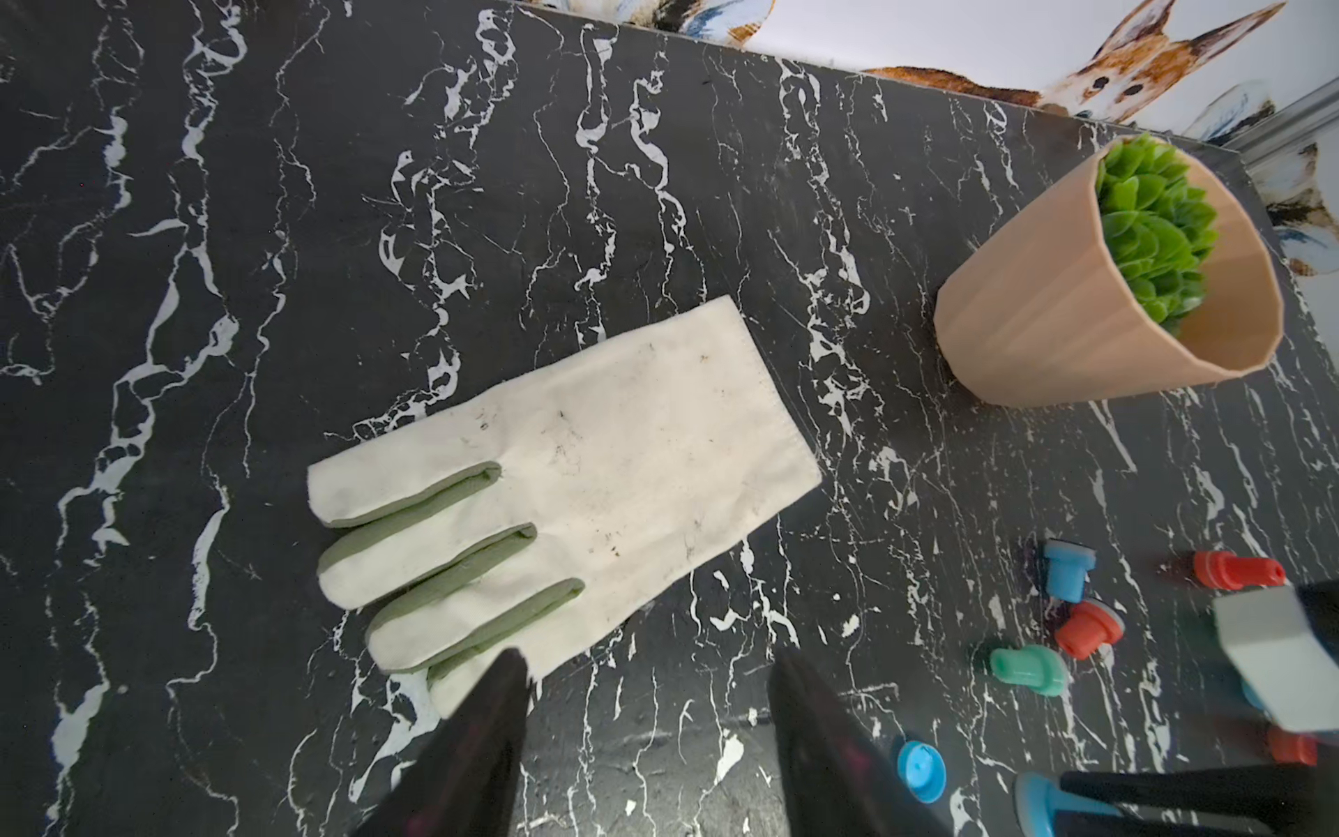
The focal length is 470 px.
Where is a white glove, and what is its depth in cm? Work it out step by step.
Pixel: (579, 463)
Edge pixels: (342, 608), (790, 416)
Apparent size = sqrt((790 - 342)**2 + (608 - 416)**2) = 487 px
True size ~ 25.5 cm
Distance = focal length * true size / apparent size = 470 * 25.5 / 487 = 24.6 cm
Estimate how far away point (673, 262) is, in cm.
31.3
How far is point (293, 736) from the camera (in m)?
0.20
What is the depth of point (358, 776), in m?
0.21
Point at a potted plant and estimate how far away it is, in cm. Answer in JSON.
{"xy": [1109, 291], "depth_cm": 23.5}
